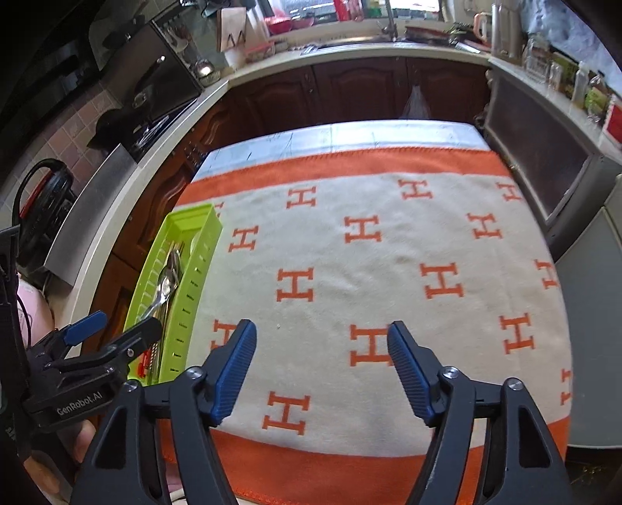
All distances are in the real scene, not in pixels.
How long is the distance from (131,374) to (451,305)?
45.2 centimetres

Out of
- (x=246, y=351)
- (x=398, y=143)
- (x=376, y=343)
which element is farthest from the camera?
(x=398, y=143)

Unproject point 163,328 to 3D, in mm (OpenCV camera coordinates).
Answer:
(-227, 88, 280)

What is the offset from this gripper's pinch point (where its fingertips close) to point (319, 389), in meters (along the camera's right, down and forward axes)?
(-0.004, 0.089, 0.092)

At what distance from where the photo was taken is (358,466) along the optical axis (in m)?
0.17

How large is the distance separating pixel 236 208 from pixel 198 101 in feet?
2.03

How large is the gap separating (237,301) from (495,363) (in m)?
0.32

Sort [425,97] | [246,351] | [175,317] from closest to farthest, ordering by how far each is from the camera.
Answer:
1. [246,351]
2. [175,317]
3. [425,97]

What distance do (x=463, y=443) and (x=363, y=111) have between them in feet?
3.50

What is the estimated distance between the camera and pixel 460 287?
0.784ft

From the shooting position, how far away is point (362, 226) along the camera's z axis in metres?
0.31

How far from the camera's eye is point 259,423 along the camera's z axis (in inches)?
8.32

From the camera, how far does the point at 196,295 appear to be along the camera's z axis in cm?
30.0

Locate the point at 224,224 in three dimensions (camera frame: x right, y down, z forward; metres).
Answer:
(-0.162, -0.071, 0.371)

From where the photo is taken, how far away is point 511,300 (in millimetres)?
214

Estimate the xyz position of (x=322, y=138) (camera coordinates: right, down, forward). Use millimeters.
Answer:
(1, -266, 446)

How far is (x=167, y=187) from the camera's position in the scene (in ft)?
1.73

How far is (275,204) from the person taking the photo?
1.197ft

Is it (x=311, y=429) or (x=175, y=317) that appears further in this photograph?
(x=175, y=317)

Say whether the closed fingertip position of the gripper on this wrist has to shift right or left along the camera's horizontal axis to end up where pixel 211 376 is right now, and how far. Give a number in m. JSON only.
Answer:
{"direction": "left", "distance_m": 0.042}

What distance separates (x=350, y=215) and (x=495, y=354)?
0.26m

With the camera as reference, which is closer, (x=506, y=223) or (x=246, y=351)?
(x=246, y=351)

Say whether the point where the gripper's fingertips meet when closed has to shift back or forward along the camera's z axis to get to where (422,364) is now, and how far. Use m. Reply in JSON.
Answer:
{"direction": "back", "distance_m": 0.049}

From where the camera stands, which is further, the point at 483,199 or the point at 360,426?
the point at 483,199

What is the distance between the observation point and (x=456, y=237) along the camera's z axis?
27.0 cm

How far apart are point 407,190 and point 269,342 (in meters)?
0.28

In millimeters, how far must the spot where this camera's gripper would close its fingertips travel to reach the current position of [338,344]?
122
